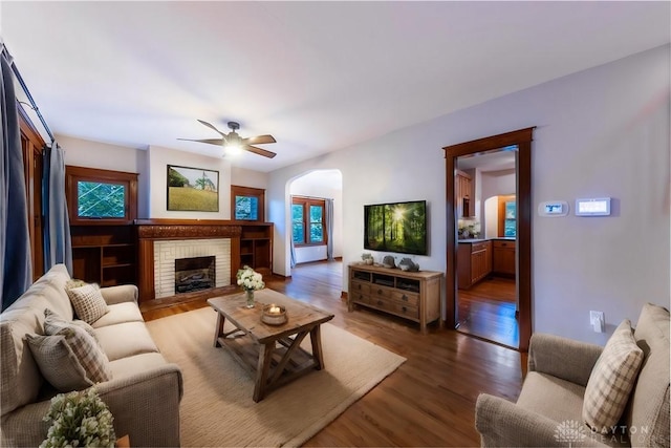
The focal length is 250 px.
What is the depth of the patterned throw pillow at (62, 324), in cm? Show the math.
Endpoints: (42, 324), (98, 338)
Actual span ≈ 31.7 cm
Apparent span = √((98 - 42)² + (338 - 324)²) = 58 px
Depth = focal length · actual span / apparent span = 250 · 31.7 / 58 = 136.6 cm
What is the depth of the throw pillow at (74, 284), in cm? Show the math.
Endpoints: (65, 287), (86, 282)
Actual span ≈ 19.5 cm
Apparent span = √((86 - 65)² + (287 - 282)²) = 22 px
Depth = focal length · actual span / apparent span = 250 · 19.5 / 22 = 221.6 cm
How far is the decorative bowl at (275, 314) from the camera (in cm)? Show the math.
Endpoints: (261, 317), (287, 317)
Actual span ≈ 22.0 cm
Apparent span = 287 - 261 = 26 px
Depth = focal length · actual span / apparent span = 250 · 22.0 / 26 = 211.5 cm
